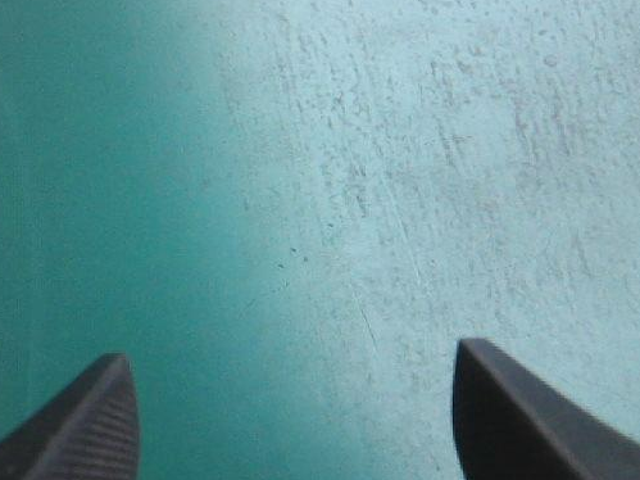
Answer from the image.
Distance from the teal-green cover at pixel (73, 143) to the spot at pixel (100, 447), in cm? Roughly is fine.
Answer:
Straight-line distance, the spot at pixel (100, 447) to the teal-green cover at pixel (73, 143): 39cm.
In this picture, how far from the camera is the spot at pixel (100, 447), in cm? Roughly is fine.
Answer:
The spot at pixel (100, 447) has a depth from the camera of 10cm.
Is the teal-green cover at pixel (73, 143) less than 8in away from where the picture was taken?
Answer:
no
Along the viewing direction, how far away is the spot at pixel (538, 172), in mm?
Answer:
The camera sees the spot at pixel (538, 172) at a depth of 426mm.
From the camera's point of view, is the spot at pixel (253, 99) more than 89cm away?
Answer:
no
